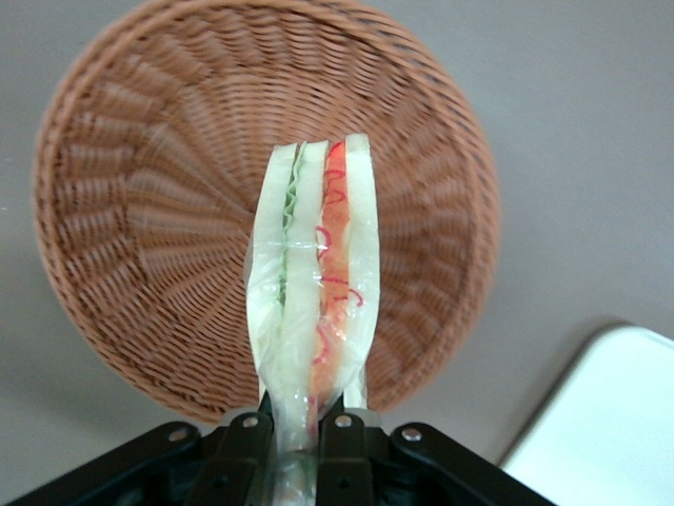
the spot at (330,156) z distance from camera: 18 cm
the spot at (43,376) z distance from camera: 36 cm
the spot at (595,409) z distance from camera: 35 cm
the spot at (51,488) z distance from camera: 9 cm
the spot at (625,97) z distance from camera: 28 cm
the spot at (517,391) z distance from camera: 35 cm
